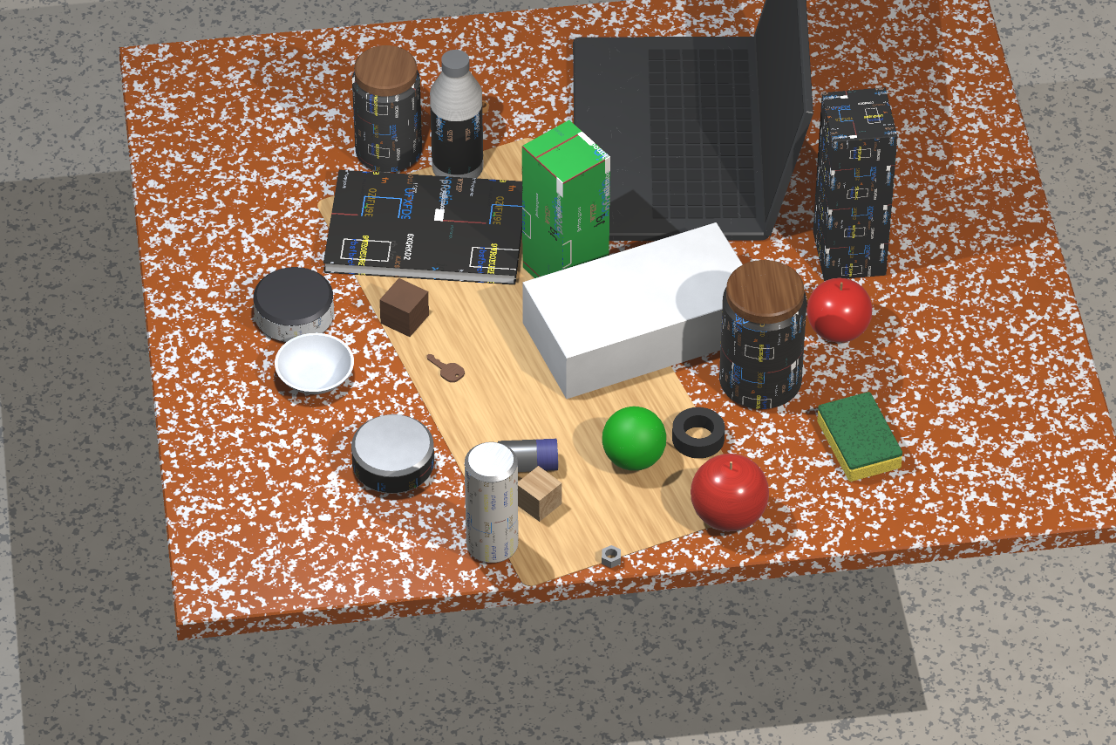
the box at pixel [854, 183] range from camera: 4.66 m
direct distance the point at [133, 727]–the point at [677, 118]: 1.03 m
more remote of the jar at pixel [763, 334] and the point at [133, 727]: The point at [133, 727]
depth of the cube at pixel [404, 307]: 4.69 m
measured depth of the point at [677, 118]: 4.91 m
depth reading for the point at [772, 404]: 4.63 m
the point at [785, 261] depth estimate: 4.79 m
